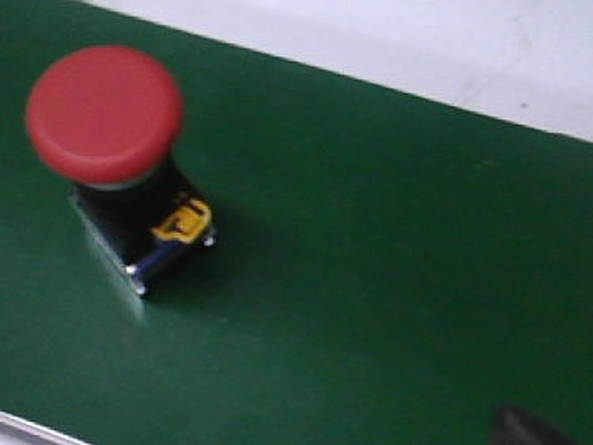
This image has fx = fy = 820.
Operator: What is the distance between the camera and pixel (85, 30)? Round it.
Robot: Its depth is about 29 centimetres.
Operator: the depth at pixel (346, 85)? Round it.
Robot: The depth is 29 centimetres.
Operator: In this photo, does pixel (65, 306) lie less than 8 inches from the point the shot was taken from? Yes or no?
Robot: No
